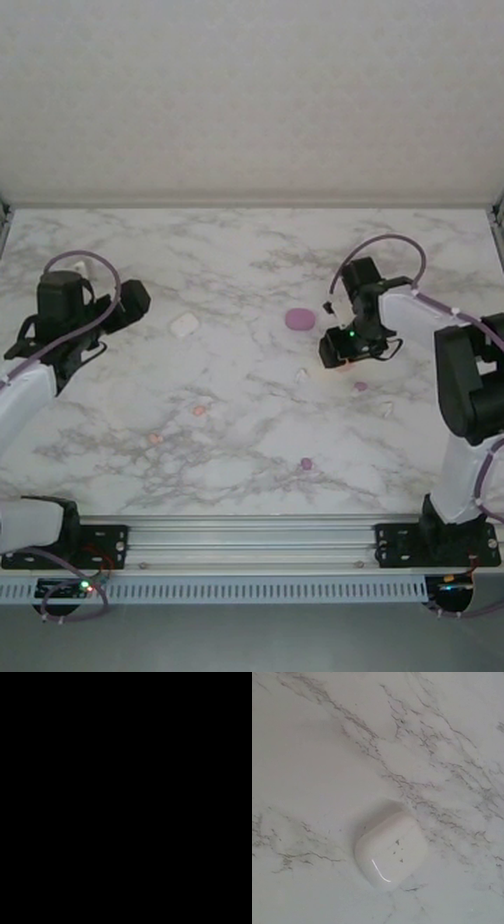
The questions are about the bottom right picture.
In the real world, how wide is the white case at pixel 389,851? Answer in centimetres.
5.5 centimetres.
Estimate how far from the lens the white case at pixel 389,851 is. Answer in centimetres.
24.4 centimetres.
